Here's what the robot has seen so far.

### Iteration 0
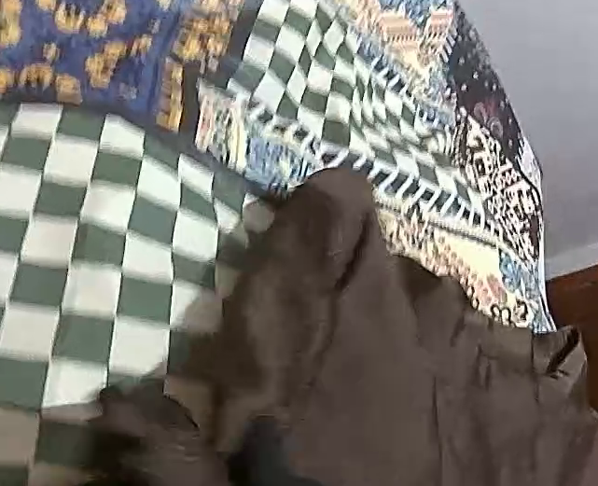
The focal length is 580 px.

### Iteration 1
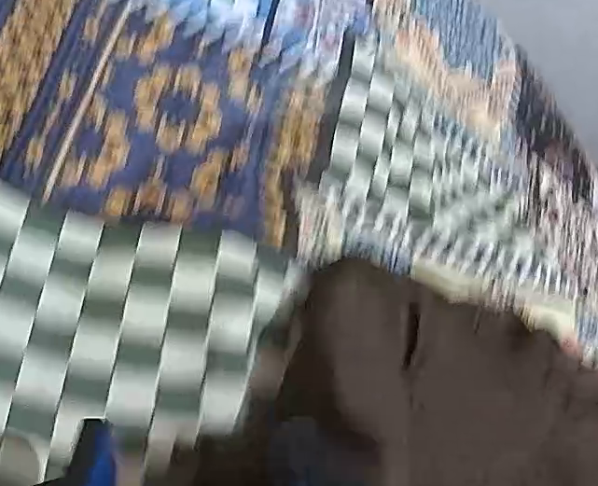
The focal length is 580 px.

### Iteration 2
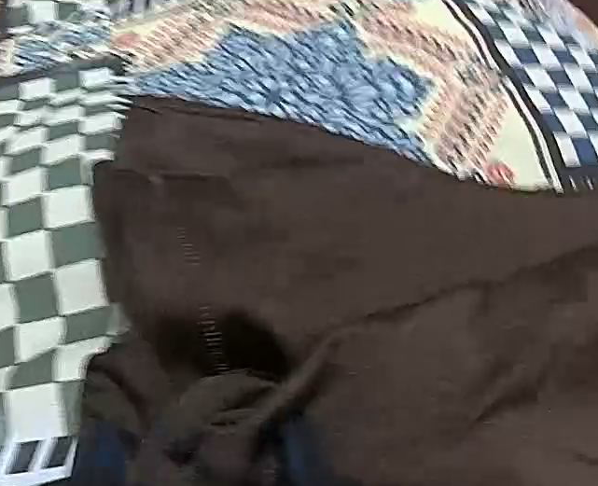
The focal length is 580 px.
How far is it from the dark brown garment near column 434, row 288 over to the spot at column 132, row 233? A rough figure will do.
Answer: I'd say 83 millimeters.
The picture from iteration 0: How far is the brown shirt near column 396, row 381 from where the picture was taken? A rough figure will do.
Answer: I'd estimate 164 millimeters.
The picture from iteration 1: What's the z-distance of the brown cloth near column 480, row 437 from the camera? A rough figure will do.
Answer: Approximately 203 millimeters.
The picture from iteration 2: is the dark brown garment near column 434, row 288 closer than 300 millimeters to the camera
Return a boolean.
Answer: true
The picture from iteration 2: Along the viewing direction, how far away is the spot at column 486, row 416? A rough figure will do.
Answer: It's 130 millimeters away.
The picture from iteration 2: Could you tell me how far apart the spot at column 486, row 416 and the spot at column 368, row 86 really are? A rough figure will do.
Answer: I'd say 159 millimeters.
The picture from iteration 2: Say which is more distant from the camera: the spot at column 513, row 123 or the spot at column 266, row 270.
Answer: That's the spot at column 513, row 123.
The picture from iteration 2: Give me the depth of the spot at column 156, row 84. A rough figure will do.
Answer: Close to 246 millimeters.
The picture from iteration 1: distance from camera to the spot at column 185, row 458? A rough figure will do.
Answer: Roughly 162 millimeters.
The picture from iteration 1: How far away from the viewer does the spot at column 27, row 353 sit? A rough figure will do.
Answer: Approximately 168 millimeters.
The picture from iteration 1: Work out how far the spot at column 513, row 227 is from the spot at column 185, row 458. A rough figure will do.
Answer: Looks like 260 millimeters.
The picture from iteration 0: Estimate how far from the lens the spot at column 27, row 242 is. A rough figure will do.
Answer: Estimated at 150 millimeters.
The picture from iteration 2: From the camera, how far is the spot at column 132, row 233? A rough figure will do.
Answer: Around 150 millimeters.
